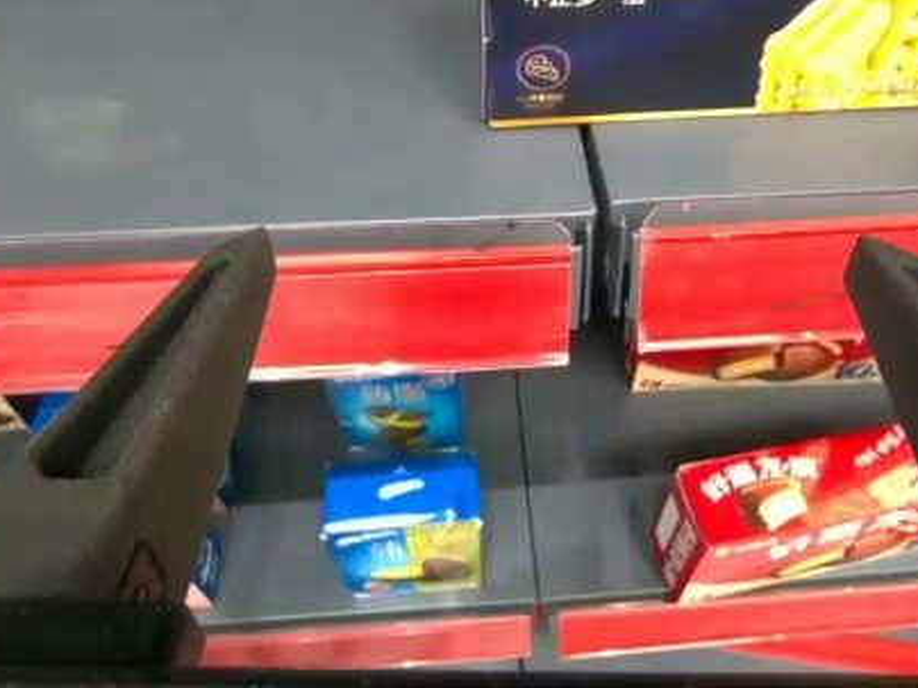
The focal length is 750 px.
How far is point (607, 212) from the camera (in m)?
0.224
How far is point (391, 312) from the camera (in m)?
0.222
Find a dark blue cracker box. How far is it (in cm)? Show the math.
Pixel: (403, 505)
Endpoints: (323, 532), (479, 519)
Span in the image = sqrt((479 - 323)^2 + (532 - 519)^2) = 157 px
Physical span: about 9.4 cm
Distance from the camera = focal length * physical span / span in the image = 750 * 9.4 / 157 = 44.9 cm
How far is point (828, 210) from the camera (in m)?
0.226
